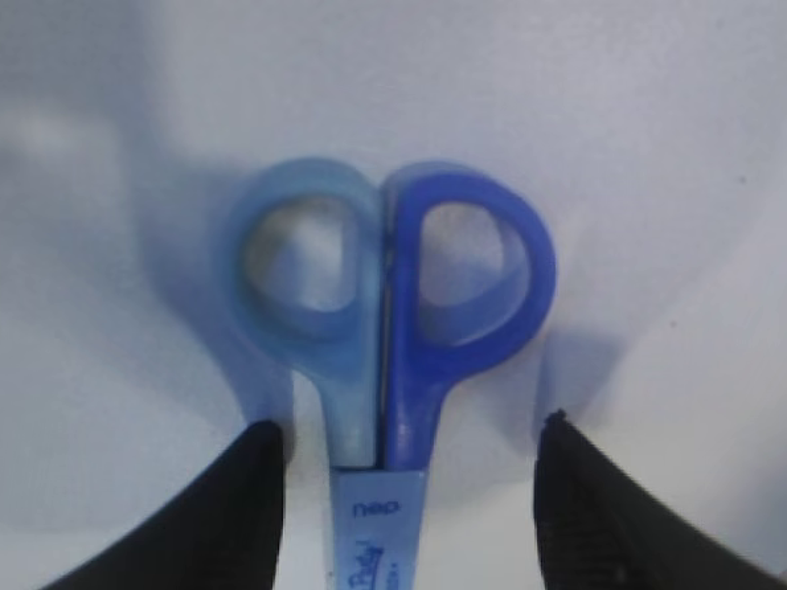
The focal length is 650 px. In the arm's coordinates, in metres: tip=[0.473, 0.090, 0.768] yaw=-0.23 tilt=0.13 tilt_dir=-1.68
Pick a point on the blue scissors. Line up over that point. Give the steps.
Blue scissors: at (378, 371)
Spot straight below the gripper: (411, 467)
Gap right in the picture: about -0.005 m
Gap up in the picture: about 0.023 m
Picture right, in the arm's axes = (cos(yaw), sin(yaw)) = (cos(-0.23), sin(-0.23)) = (0.974, -0.228)
Picture up, in the arm's axes = (-sin(yaw), cos(yaw)) = (0.228, 0.974)
Move = gap right * picture right + gap up * picture up = -0.005 * (0.974, -0.228) + 0.023 * (0.228, 0.974) = (0.000, 0.024) m
Goal = tip + move = (0.473, 0.090) + (0.000, 0.024) = (0.473, 0.114) m
Length of the move = sqrt(0.000^2 + 0.024^2) = 0.024 m
Lined up already (within 0.02 m)? 0.024 >= 0.02, so no
